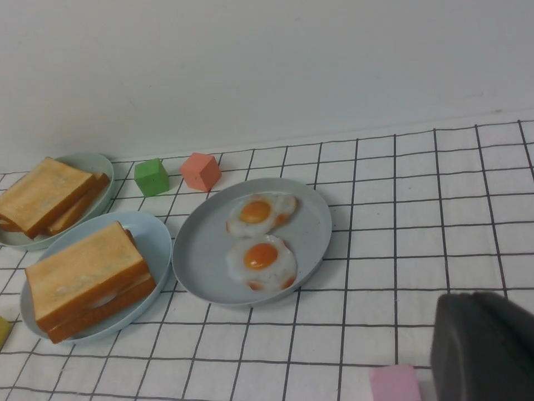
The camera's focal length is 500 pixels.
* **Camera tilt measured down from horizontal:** 42 deg
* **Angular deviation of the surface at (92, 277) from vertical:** 78 deg
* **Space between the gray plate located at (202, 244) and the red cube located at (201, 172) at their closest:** 0.04 m
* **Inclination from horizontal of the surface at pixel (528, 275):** 0 deg
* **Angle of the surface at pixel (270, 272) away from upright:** 88 deg
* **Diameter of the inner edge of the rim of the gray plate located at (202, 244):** 0.17 m
